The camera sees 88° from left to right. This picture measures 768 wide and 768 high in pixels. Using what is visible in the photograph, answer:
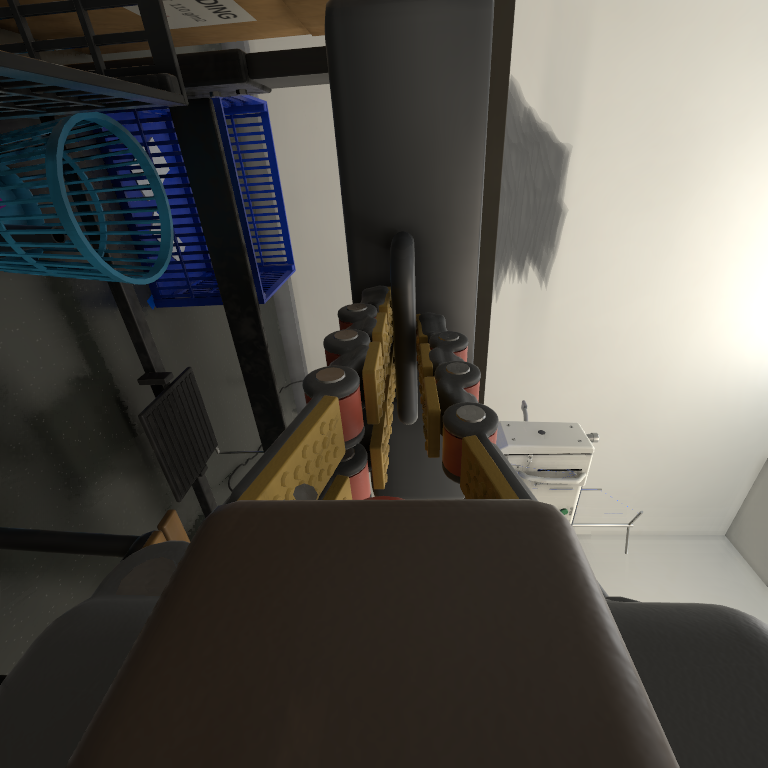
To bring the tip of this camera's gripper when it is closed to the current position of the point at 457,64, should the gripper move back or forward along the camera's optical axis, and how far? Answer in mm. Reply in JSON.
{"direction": "back", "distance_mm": 25}

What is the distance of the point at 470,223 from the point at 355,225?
5.0 centimetres

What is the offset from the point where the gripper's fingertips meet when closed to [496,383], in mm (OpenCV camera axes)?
(598, 12, 1974)

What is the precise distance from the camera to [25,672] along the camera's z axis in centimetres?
4.3

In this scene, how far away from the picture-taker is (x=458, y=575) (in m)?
0.03

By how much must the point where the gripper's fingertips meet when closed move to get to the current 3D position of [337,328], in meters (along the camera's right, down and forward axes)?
(-0.247, -0.269, 1.862)

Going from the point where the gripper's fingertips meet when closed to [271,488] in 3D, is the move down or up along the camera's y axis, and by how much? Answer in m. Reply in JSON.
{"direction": "down", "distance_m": 0.034}

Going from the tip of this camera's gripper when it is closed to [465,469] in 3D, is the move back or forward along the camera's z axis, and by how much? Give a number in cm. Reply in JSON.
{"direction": "back", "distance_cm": 6.6}

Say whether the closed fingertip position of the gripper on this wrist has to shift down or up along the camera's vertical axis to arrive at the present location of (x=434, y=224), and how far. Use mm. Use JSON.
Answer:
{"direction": "up", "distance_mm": 54}

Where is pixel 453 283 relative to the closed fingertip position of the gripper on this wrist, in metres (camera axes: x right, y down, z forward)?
(0.023, -0.032, 0.015)

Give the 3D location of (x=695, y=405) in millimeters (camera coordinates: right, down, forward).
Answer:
(1681, 116, 2142)

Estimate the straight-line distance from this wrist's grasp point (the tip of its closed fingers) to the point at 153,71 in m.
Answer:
0.44

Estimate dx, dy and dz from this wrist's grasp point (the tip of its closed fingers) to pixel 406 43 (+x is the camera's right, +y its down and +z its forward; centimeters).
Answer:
(-0.1, -10.6, -2.7)

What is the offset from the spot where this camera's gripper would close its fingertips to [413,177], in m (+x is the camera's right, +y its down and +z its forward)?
(0.003, -0.070, -0.006)

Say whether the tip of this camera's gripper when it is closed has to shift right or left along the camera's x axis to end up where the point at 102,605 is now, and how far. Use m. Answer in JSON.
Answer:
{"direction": "left", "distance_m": 0.044}

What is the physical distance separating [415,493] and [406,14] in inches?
9.01

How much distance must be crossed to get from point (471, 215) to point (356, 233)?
0.05m

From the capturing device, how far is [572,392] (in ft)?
7.03

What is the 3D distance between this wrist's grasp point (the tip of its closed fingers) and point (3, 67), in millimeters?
286

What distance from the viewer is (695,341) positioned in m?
1.96
